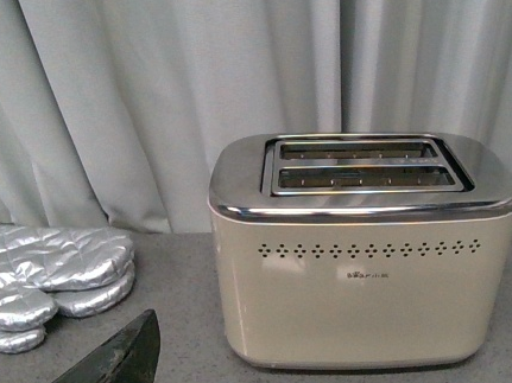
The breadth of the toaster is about 9 in.
